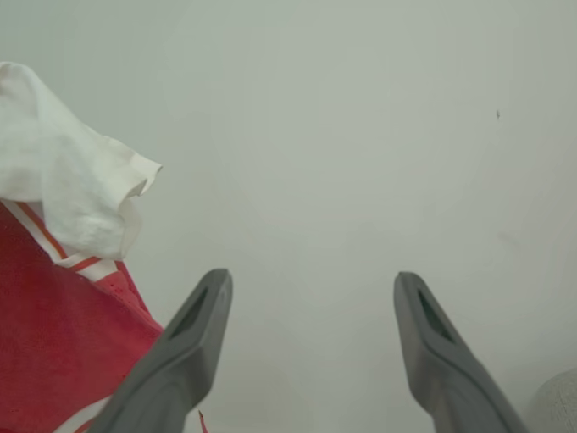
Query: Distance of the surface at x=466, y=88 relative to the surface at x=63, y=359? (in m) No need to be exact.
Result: 0.49
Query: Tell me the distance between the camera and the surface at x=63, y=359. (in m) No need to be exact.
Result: 0.22
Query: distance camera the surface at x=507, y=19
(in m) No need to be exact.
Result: 0.47
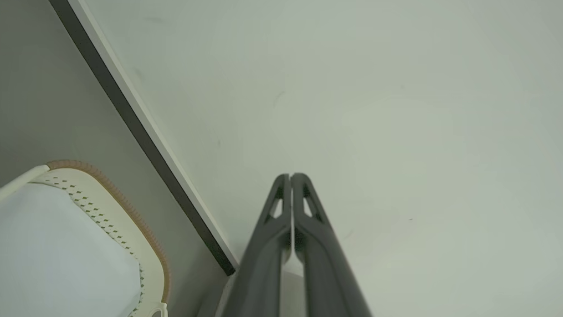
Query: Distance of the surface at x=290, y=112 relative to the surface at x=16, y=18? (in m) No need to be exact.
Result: 0.51
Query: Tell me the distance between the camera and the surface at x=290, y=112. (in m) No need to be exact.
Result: 0.57
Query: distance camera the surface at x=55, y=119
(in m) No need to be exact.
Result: 0.49
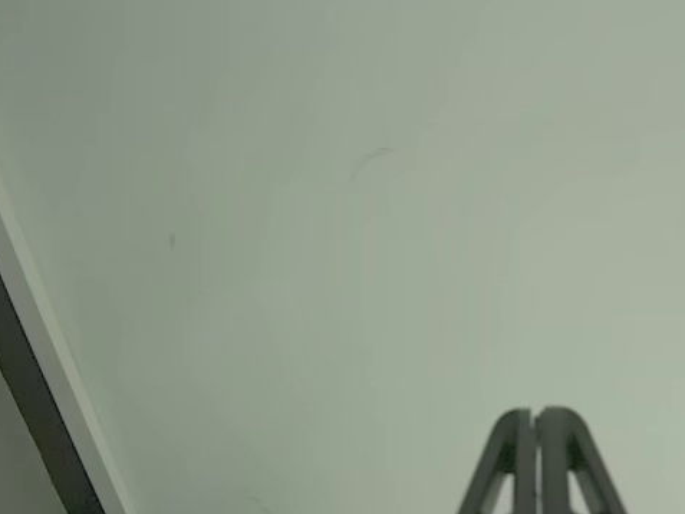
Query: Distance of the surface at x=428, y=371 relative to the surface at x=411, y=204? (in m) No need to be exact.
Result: 0.16
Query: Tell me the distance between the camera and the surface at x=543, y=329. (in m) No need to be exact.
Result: 0.58
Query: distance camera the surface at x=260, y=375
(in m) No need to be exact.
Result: 0.67
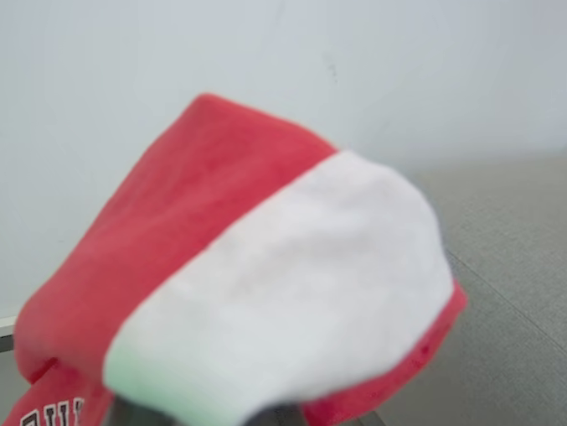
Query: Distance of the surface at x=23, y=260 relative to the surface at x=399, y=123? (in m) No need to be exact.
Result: 0.62
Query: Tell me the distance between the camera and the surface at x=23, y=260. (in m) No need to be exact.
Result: 0.47
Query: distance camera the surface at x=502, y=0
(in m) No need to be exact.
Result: 0.70
